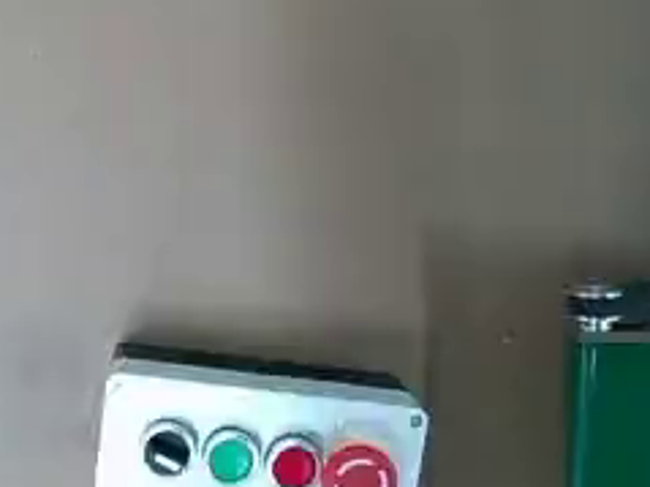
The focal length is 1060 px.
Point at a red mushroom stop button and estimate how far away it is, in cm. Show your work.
Pixel: (363, 477)
Opposite edges: (322, 481), (395, 481)
Size in the image = 395 - 322 = 73 px
Actual size ≈ 3.8 cm
Depth = focal length * actual size / size in the image = 1060 * 3.8 / 73 = 55.2 cm
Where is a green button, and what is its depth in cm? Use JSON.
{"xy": [229, 452], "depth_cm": 54.8}
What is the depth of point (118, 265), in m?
0.61
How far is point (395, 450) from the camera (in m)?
0.56
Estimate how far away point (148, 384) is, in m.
0.55
